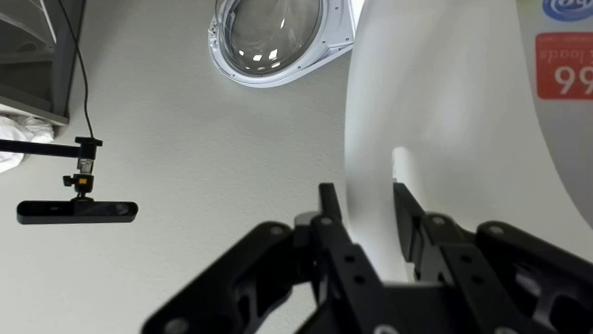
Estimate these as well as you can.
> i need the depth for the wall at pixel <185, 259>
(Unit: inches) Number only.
48.2
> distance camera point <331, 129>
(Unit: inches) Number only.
45.5
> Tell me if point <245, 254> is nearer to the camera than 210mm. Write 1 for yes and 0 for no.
1
